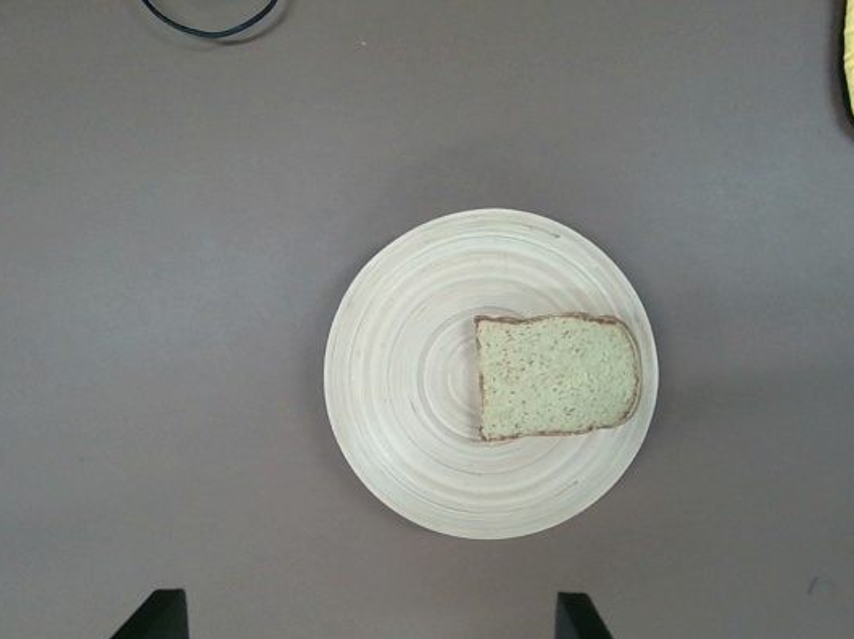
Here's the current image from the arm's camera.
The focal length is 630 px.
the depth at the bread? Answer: 22.3 inches
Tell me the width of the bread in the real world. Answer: 5.6 inches
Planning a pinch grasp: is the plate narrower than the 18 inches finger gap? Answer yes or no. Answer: yes
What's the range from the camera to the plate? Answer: 23.4 inches
